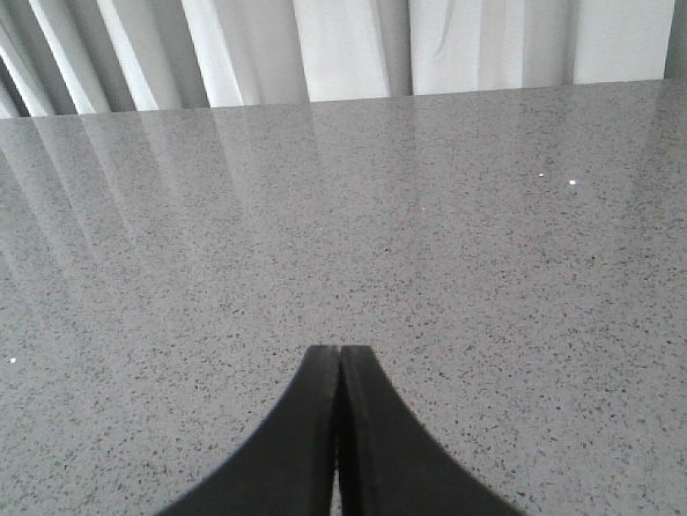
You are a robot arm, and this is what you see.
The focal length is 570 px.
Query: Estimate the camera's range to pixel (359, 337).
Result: About 39.1 cm
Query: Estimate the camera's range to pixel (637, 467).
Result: About 29.6 cm
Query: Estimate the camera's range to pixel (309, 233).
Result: About 49.6 cm
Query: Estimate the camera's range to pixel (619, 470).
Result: About 29.7 cm
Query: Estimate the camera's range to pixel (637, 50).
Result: About 63.0 cm
